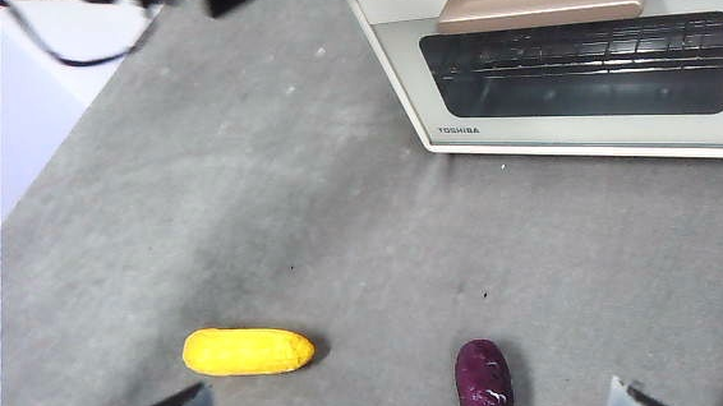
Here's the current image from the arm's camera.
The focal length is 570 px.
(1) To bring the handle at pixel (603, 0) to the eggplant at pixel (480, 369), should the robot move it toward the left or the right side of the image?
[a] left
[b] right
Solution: a
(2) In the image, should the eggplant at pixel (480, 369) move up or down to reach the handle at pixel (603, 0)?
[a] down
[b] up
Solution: b
